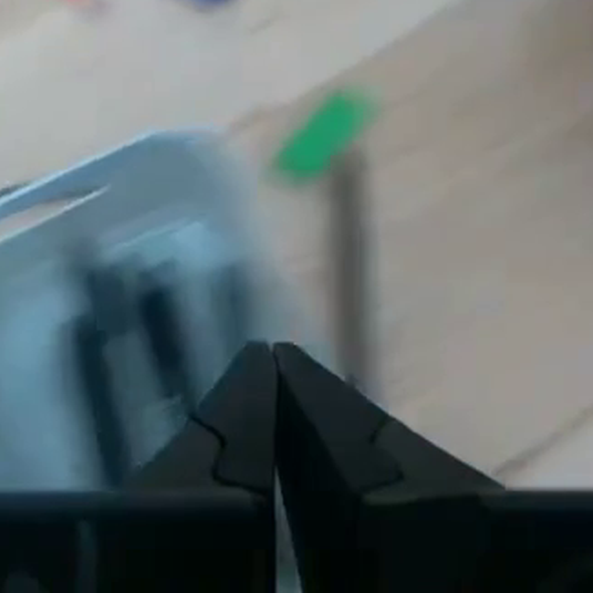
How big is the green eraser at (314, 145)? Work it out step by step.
Actual size ≈ 5.0 cm
Endpoints: (290, 174), (360, 95)
Apparent size = √((360 - 290)² + (174 - 95)²) = 106 px
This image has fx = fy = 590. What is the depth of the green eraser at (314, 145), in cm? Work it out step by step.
Distance = focal length · actual size / apparent size = 590 · 5.0 / 106 = 27.8 cm
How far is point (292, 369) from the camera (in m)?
0.093
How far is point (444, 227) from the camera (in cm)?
27.0
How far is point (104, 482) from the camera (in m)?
0.252
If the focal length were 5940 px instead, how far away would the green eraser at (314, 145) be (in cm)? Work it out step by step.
Distance = focal length · actual size / apparent size = 5940 · 5.0 / 106 = 280.2 cm
